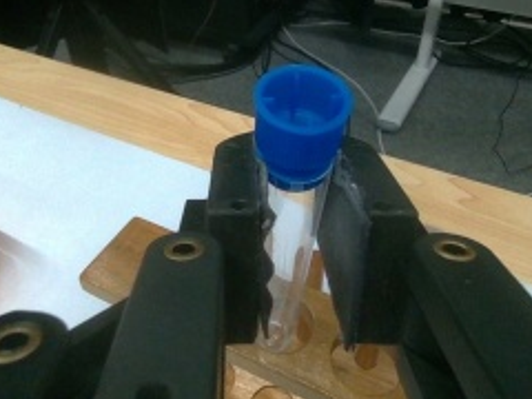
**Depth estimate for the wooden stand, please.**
147 millimeters or so.

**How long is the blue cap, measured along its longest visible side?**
It's about 19 millimeters long.

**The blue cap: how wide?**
About 12 millimeters.

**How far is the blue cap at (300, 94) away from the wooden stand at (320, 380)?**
My estimate is 111 millimeters.

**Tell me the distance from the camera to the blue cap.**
69 millimeters.

